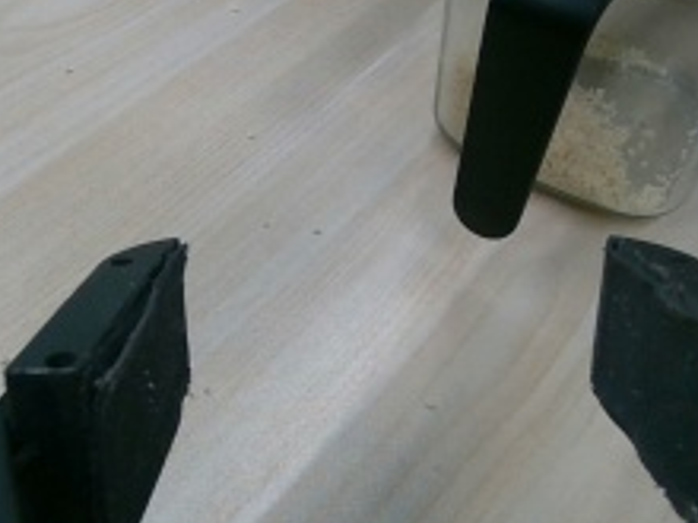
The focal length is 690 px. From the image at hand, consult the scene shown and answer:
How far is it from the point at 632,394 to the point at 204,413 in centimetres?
9.0

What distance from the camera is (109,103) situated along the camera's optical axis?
20.8 centimetres

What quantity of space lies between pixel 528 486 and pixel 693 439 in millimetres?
66

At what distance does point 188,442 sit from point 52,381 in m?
0.083

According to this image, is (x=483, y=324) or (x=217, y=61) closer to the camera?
(x=483, y=324)

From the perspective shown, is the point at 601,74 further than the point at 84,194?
No

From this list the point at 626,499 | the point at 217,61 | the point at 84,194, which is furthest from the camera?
the point at 217,61

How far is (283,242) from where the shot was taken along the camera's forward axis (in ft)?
0.581

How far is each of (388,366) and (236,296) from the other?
0.041 meters

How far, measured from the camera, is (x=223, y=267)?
172 millimetres

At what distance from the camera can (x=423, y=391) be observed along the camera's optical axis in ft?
0.501

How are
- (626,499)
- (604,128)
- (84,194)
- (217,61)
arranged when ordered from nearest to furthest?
(626,499) → (604,128) → (84,194) → (217,61)

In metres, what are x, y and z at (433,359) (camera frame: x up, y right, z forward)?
(-0.022, 0.019, 0.157)

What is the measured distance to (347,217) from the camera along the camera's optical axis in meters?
0.182

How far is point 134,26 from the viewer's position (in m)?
0.233

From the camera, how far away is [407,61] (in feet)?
0.728

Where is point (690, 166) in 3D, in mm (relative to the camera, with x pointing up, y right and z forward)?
(23, 83, 167)

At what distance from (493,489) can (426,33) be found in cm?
15.4

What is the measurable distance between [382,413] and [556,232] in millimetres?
69

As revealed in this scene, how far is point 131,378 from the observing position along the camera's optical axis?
2.96 inches

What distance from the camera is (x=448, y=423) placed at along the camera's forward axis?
148 mm

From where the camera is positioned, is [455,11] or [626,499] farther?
[455,11]

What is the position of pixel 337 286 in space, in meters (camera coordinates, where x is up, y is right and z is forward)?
(-0.006, -0.003, 0.169)
